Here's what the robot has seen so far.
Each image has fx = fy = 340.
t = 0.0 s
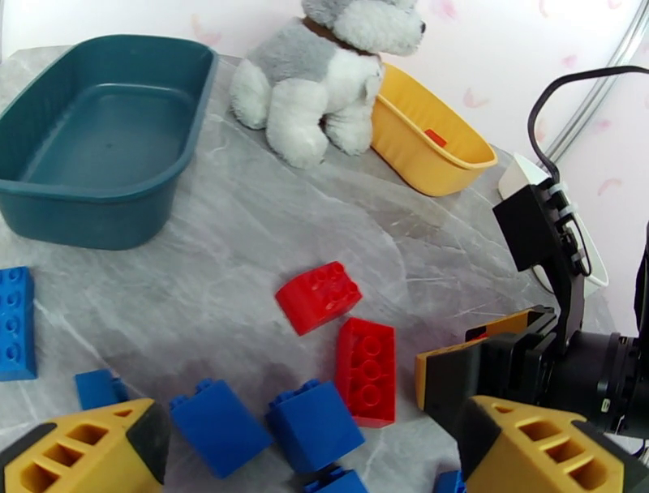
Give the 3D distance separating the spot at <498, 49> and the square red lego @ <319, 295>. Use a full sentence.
The direct distance between the spot at <498, 49> and the square red lego @ <319, 295> works out to 22.3 in.
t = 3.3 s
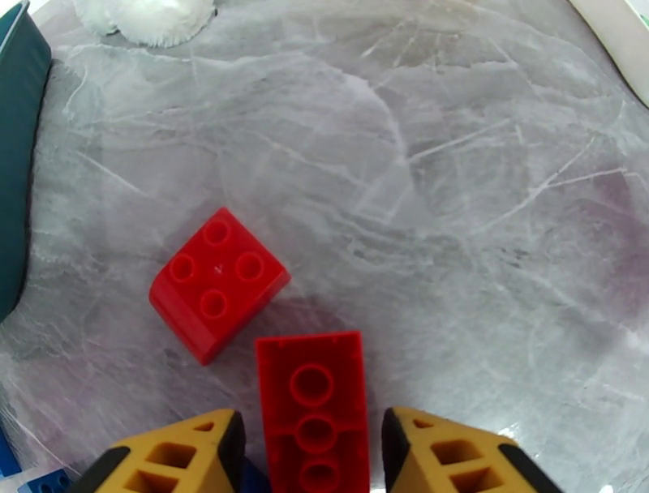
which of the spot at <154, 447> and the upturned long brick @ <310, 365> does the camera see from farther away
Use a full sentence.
Of the spot at <154, 447> and the upturned long brick @ <310, 365>, the one farther from the camera is the upturned long brick @ <310, 365>.
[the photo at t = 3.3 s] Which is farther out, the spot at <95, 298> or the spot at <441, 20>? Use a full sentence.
Between the spot at <95, 298> and the spot at <441, 20>, the greater distance from the camera belongs to the spot at <441, 20>.
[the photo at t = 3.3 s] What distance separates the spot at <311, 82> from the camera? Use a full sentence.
The spot at <311, 82> is at a depth of 5.6 in.
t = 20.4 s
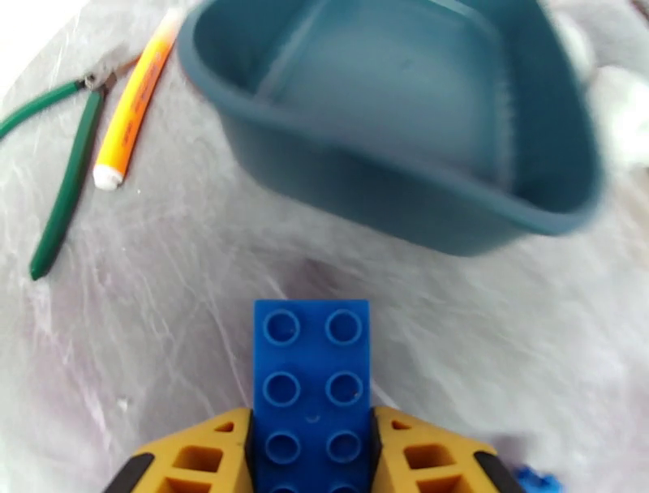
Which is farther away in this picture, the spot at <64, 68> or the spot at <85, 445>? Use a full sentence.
Between the spot at <64, 68> and the spot at <85, 445>, the one lying at greater depth is the spot at <64, 68>.
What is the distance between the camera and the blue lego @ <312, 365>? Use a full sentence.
The distance from the camera to the blue lego @ <312, 365> is 3.3 in.
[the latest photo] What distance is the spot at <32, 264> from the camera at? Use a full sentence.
From where the picture was taken, the spot at <32, 264> is about 4.4 in away.
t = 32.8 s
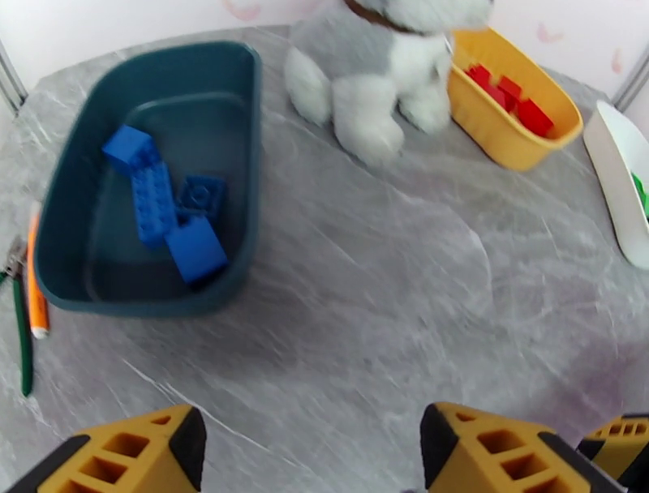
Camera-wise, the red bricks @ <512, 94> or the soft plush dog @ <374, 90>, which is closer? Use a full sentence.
Between the red bricks @ <512, 94> and the soft plush dog @ <374, 90>, the one that comes first in depth is the soft plush dog.
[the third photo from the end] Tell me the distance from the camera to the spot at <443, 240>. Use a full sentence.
The spot at <443, 240> has a depth from the camera of 5.0 in.
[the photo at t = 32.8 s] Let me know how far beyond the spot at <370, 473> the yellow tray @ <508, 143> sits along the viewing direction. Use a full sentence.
The yellow tray @ <508, 143> is farther from the camera than the spot at <370, 473> by 2.9 in.
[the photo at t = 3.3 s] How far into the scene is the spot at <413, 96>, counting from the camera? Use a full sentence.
The camera depth at the spot at <413, 96> is 5.5 in.
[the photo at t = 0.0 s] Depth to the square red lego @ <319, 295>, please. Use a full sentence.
The depth of the square red lego @ <319, 295> is 8.4 in.
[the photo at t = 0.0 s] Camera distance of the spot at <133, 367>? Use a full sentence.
The spot at <133, 367> has a depth from the camera of 6.3 in.
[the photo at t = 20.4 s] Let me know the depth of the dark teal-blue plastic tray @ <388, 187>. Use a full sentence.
The depth of the dark teal-blue plastic tray @ <388, 187> is 3.5 in.
